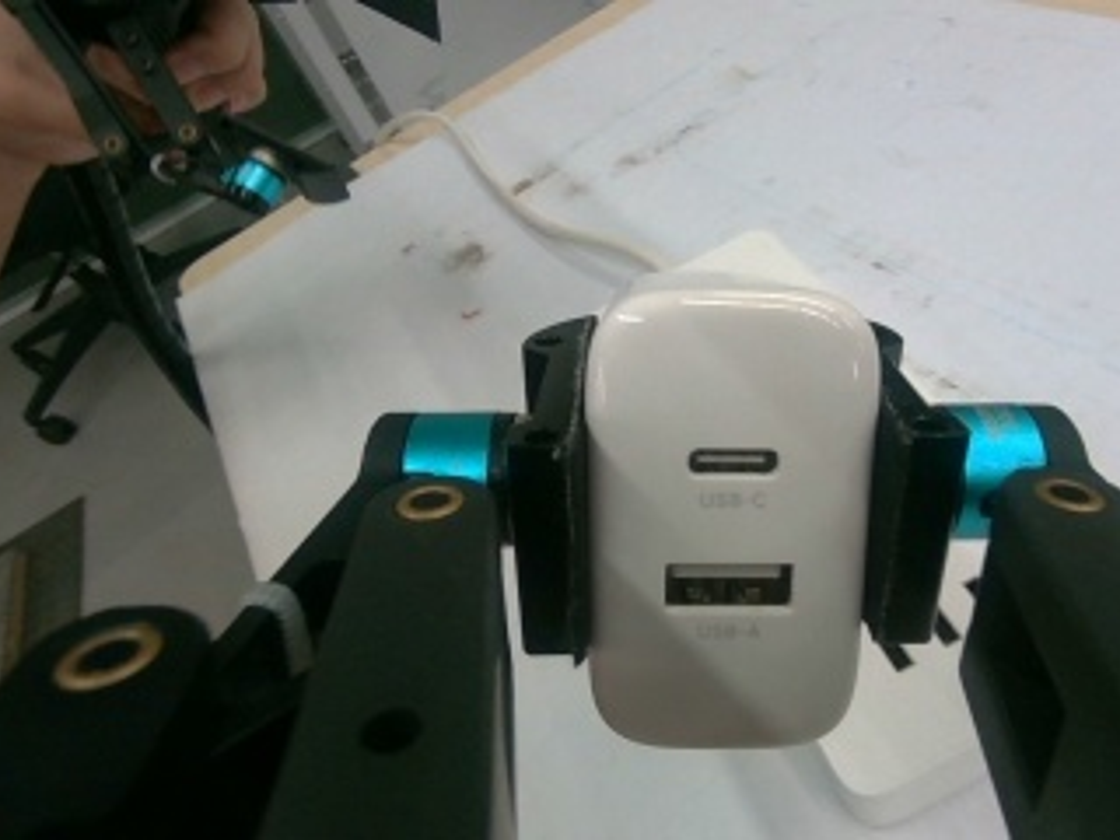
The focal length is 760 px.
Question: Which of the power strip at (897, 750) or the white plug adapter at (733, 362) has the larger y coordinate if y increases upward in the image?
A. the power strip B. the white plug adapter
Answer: B

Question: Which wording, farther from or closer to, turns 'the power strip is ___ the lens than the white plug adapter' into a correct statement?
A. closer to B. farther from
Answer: B

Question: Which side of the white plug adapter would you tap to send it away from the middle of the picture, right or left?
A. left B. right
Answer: A

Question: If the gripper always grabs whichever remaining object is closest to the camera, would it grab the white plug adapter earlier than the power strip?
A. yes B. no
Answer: A

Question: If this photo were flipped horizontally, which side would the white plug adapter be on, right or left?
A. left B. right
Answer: A

